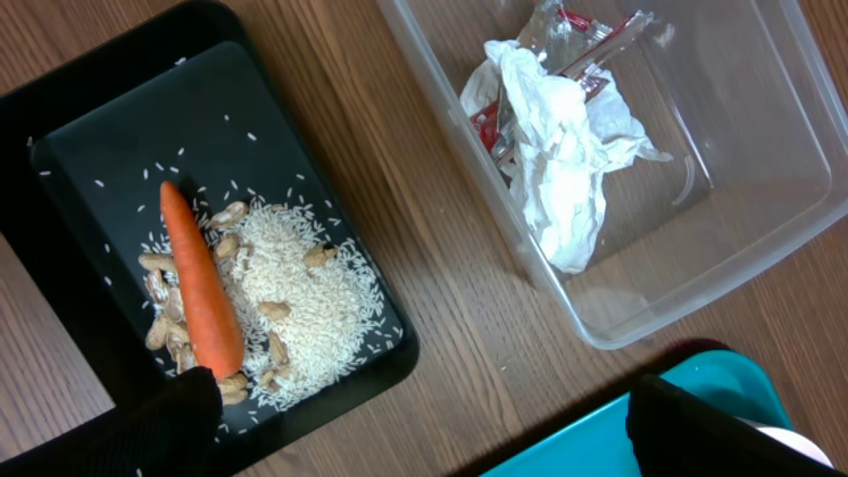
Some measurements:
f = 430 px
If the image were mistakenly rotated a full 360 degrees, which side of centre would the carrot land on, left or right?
Left

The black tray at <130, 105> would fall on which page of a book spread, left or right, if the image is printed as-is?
Left

